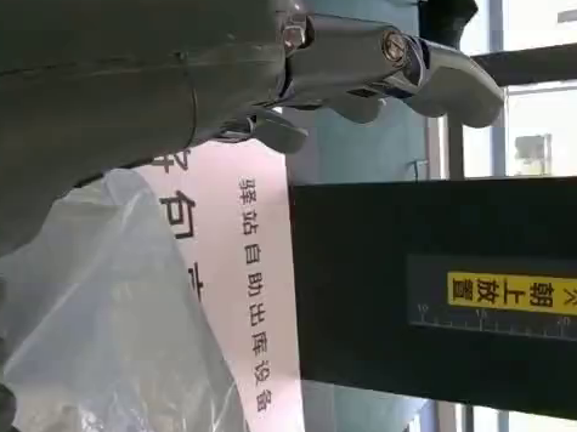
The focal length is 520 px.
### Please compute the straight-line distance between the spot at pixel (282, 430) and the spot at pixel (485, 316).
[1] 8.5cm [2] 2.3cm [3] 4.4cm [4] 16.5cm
[4] 16.5cm

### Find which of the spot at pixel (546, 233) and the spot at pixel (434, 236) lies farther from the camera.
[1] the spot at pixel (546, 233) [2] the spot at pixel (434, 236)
[2] the spot at pixel (434, 236)

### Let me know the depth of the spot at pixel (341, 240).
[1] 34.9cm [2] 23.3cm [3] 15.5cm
[1] 34.9cm

